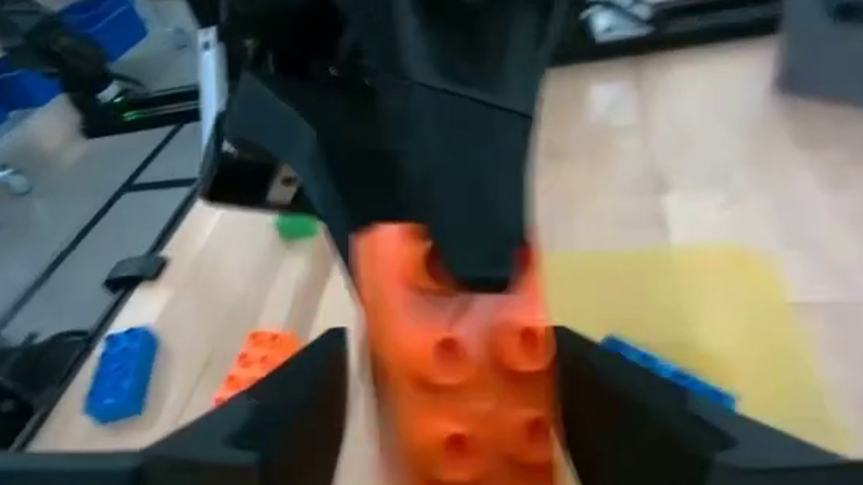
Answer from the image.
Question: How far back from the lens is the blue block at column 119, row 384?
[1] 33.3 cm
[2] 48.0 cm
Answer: 1

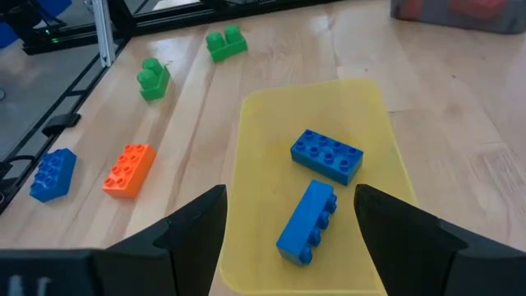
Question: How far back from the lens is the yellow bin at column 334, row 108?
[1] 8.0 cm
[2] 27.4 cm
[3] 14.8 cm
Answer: 2

